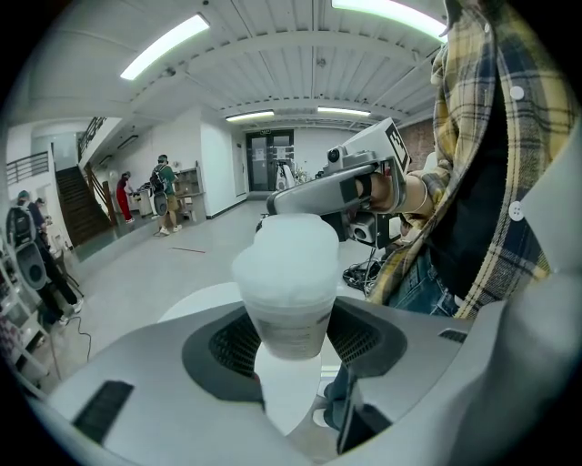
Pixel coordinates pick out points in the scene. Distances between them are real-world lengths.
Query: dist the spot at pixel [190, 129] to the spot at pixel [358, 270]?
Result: ~4.13 m
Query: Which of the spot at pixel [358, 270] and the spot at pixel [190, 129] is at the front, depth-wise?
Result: The spot at pixel [358, 270]
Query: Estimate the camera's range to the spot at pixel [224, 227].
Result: ~2.61 m
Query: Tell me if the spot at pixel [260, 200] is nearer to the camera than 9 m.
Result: Yes
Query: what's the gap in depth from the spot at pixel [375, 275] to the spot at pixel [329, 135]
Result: ~2.82 m
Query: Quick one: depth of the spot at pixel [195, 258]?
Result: ~1.64 m
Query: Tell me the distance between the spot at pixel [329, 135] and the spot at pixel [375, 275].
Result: ~4.76 m
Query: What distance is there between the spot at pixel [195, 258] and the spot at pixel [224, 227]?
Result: ~1.06 m
